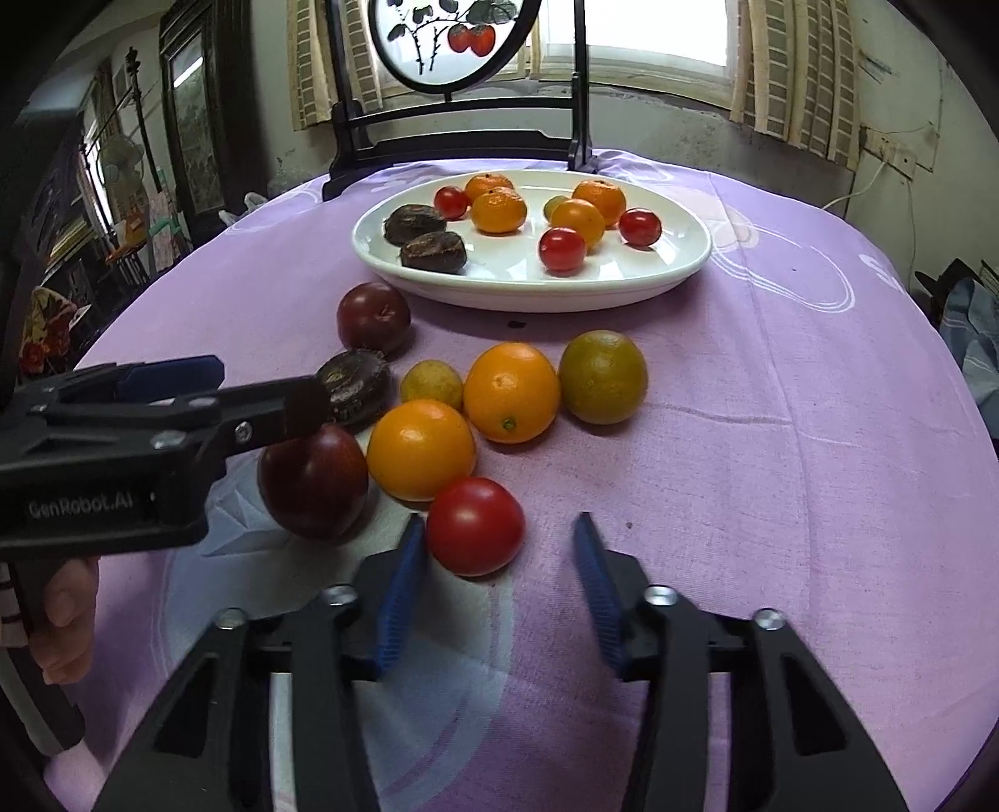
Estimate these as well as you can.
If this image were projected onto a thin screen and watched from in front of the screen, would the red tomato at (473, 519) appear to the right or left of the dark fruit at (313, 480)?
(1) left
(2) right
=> 2
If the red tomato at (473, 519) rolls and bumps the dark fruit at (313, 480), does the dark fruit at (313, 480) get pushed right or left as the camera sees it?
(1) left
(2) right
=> 1
